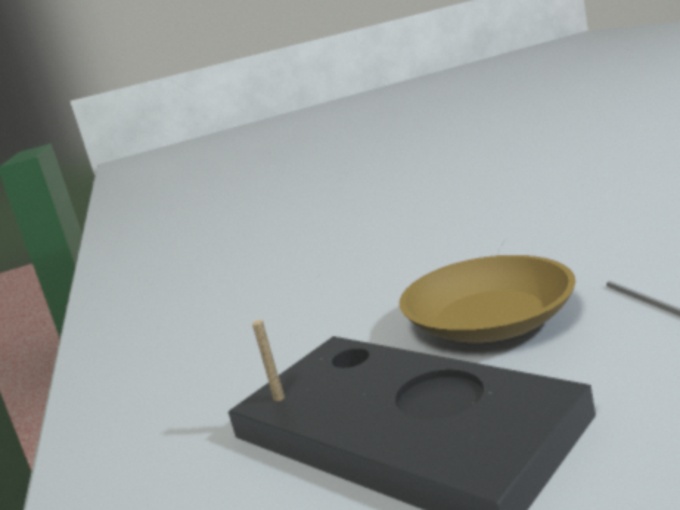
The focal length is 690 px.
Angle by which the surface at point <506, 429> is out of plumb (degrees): 90
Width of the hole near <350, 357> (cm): 1.6
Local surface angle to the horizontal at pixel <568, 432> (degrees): 90
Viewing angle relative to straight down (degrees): 72
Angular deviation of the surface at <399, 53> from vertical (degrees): 0
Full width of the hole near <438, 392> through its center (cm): 3.1
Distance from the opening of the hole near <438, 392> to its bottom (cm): 0.3
